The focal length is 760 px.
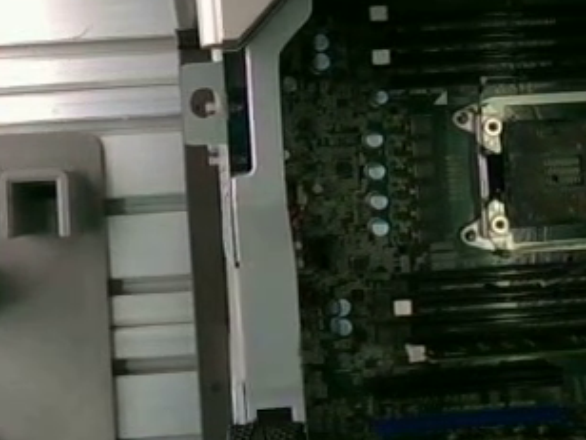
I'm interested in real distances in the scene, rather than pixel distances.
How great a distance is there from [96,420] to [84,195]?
11.0 cm

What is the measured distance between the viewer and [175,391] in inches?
14.88

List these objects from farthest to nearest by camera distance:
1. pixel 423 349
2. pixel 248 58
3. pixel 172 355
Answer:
1. pixel 172 355
2. pixel 423 349
3. pixel 248 58

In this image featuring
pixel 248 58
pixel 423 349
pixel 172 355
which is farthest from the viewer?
pixel 172 355

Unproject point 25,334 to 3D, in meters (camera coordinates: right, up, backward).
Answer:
(-0.131, -0.056, -0.363)

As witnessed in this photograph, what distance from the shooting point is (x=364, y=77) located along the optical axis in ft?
1.164

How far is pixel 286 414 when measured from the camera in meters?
0.213

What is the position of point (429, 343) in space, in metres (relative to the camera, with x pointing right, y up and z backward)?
(0.061, -0.056, -0.360)

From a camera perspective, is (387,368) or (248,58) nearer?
(248,58)

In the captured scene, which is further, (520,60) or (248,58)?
(520,60)

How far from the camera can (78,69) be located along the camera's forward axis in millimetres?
364

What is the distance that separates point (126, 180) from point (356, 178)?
0.370 feet

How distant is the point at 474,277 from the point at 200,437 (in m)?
0.154

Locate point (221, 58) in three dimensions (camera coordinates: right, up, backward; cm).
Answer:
(-2.1, 4.8, -22.1)

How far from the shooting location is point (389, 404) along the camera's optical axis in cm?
37.0

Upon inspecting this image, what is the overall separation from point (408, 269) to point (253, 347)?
171 millimetres

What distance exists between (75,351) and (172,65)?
149mm

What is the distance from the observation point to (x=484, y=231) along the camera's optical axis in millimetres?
370

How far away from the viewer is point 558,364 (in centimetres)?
37.9

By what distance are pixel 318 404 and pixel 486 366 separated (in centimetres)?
8.1

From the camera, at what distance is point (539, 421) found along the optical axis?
36.7 cm

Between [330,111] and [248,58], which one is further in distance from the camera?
[330,111]

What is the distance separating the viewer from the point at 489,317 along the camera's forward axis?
0.371 meters
